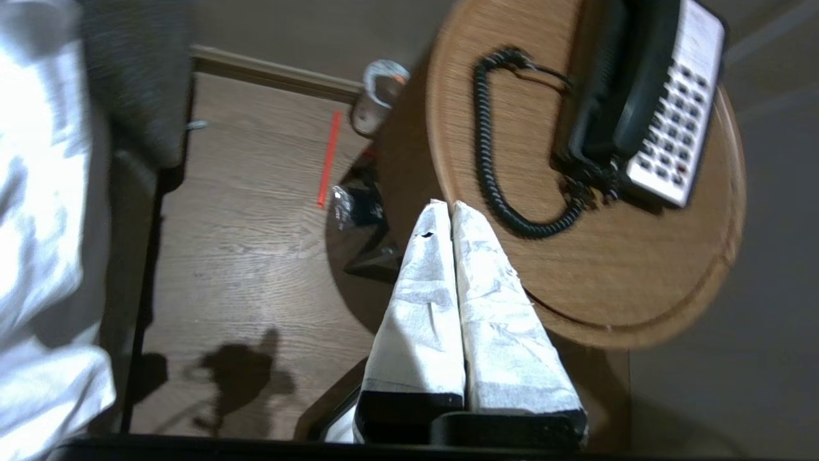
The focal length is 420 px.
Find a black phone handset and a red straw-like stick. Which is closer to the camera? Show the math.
Black phone handset: pixel (629, 136), depth ≈ 34.7 cm
Red straw-like stick: pixel (336, 116), depth ≈ 95.5 cm
Comparison: 34.7 < 95.5
Answer: black phone handset
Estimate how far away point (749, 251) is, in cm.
87.0
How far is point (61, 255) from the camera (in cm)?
30.4
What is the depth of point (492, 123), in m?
0.378
